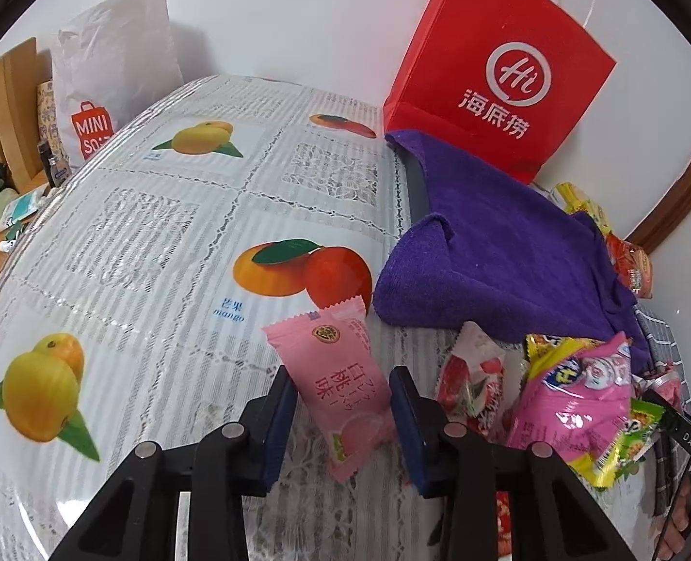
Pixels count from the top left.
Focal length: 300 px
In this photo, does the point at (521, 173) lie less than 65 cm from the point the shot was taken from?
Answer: yes
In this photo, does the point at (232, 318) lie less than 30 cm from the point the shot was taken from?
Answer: yes
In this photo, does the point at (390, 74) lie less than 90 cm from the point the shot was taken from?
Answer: yes
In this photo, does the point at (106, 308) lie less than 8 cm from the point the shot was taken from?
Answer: no
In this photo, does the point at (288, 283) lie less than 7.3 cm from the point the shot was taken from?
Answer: no
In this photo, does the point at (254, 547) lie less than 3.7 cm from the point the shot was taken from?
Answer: no
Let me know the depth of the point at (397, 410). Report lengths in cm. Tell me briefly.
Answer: Its depth is about 9.6 cm.
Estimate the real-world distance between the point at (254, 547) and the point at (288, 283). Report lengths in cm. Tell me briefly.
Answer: They're about 13.6 cm apart.
